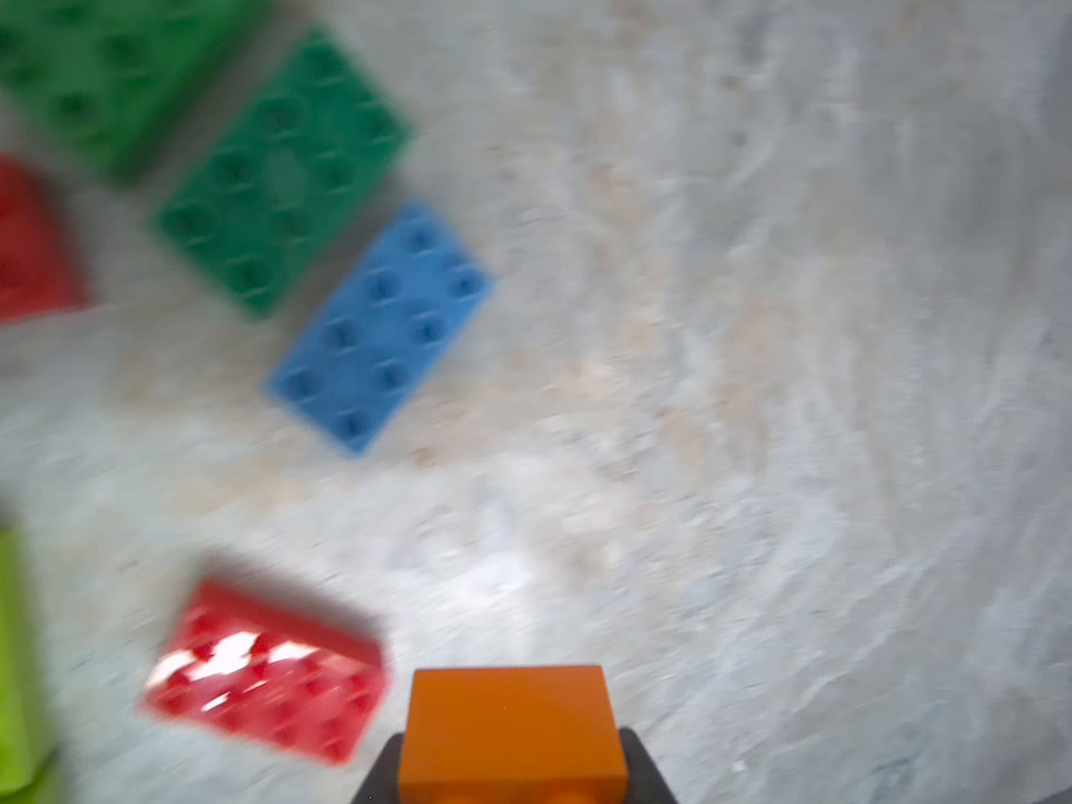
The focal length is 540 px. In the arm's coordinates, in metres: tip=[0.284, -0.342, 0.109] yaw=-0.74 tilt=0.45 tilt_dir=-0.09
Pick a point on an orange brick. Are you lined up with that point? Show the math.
Orange brick: at (512, 722)
Where the gripper would land: (514, 748)
Error right in the image ~ -0.006 m
Error up in the image ~ 0.017 m
Image right, in the arm's axes = (cos(yaw), sin(yaw)) = (cos(-0.74), sin(-0.74)) = (0.738, -0.674)
Image up, in the arm's axes = (-sin(yaw), cos(yaw)) = (0.674, 0.738)
Move = error right * image right + error up * image up = -0.006 * (0.738, -0.674) + 0.017 * (0.674, 0.738) = (0.007, 0.017) m
New position = tip + move = (0.284, -0.342) + (0.007, 0.017) = (0.291, -0.325) m
Length of the move = sqrt(0.007**2 + 0.017**2) = 0.018 m
Lined up (within 0.02 m)? 0.018 < 0.02, so yes
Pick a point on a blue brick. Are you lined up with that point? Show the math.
Blue brick: at (381, 326)
Where the gripper would land: (514, 748)
Error right in the image ~ -0.010 m
Error up in the image ~ 0.068 m
Image right, in the arm's axes = (cos(yaw), sin(yaw)) = (cos(-0.74), sin(-0.74)) = (0.738, -0.674)
Image up, in the arm's axes = (-sin(yaw), cos(yaw)) = (0.674, 0.738)
Move = error right * image right + error up * image up = -0.010 * (0.738, -0.674) + 0.068 * (0.674, 0.738) = (0.038, 0.057) m
New position = tip + move = (0.284, -0.342) + (0.038, 0.057) = (0.322, -0.285) m
Length of the move = sqrt(0.038**2 + 0.057**2) = 0.069 m
Lined up (within 0.02 m)? 0.069 >= 0.02, so no
